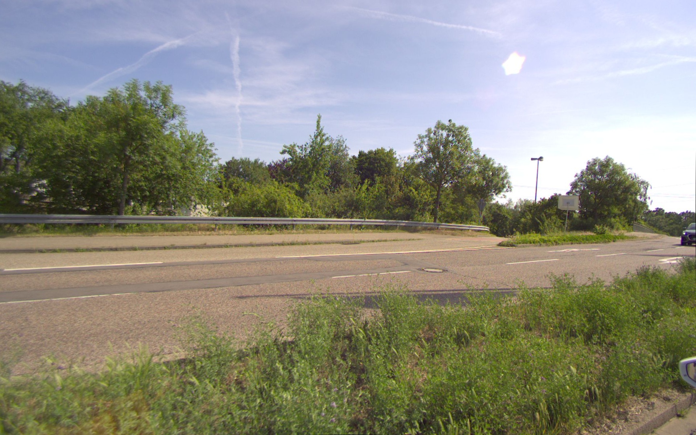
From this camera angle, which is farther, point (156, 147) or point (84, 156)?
point (84, 156)

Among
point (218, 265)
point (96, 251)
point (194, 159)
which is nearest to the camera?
point (218, 265)

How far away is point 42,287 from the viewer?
567 cm

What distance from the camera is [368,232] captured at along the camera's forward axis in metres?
19.8

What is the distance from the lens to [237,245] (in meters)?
12.8

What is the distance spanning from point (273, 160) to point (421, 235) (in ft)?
89.1

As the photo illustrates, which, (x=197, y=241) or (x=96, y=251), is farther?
(x=197, y=241)

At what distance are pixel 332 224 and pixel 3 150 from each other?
22772mm

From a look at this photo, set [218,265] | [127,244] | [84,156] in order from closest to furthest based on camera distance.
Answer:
1. [218,265]
2. [127,244]
3. [84,156]

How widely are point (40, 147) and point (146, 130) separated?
10579mm

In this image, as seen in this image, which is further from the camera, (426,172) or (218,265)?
(426,172)

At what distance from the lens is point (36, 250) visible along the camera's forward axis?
10.2 metres

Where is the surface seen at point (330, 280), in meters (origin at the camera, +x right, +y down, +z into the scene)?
(-0.39, 1.10, 6.81)

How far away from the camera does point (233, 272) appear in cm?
752

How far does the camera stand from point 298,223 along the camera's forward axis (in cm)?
1953

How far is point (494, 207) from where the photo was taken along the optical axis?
77.6 m

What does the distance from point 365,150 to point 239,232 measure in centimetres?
5962

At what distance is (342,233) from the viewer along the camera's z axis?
18323 mm

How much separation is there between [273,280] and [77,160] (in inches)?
640

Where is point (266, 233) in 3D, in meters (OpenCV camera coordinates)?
(-3.91, 0.59, 16.52)

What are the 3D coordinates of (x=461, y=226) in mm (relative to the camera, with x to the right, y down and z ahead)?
(8744, 447, 28190)

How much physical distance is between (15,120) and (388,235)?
79.2ft

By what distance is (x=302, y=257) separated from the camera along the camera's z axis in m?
10.1
